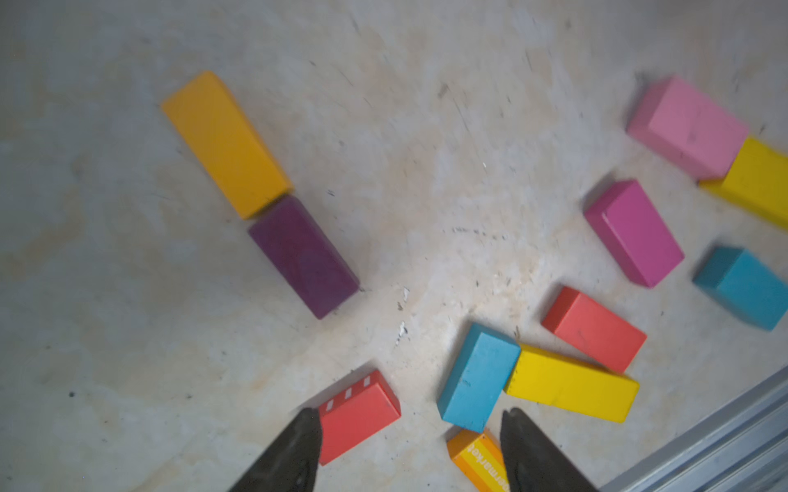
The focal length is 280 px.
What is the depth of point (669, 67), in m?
0.162
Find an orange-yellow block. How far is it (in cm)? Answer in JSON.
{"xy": [226, 145], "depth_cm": 13.2}
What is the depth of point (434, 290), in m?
0.170
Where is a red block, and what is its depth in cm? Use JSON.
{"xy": [358, 415], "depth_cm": 16.5}
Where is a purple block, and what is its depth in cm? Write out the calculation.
Location: (303, 256)
Opposite edges: (267, 209), (342, 302)
Size in the image = √((342 - 267)² + (302 - 209)²) = 119 px
True size ≈ 6.0 cm
Depth = focal length × true size / size in the image = 280 × 6.0 / 119 = 14.1 cm
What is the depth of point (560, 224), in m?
0.172
